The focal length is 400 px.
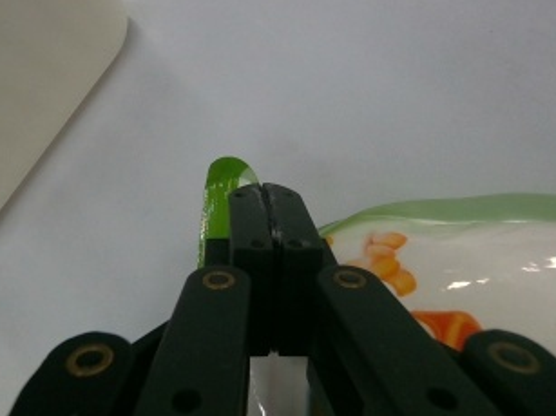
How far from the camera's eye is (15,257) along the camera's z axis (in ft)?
0.504

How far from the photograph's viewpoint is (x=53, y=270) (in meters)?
0.149

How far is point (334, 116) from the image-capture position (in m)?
0.142

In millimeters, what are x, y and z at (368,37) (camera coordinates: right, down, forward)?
(33, -63, 147)

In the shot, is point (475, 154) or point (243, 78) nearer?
point (475, 154)

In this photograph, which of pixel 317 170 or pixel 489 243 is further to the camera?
pixel 317 170

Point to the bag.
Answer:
(218,201)

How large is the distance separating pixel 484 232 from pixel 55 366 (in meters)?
0.094

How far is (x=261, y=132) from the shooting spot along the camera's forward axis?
0.146 m

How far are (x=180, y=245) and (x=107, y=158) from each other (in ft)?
0.169

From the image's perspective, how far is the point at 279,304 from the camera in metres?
0.080

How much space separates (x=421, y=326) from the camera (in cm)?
6.4

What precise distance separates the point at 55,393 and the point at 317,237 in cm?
5.3

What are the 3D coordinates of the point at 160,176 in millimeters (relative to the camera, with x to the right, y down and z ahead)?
(-46, -12, 150)

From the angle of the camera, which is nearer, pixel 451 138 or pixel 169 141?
pixel 451 138

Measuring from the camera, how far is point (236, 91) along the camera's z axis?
0.153m

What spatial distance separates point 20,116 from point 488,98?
161mm

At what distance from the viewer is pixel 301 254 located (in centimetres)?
7.8
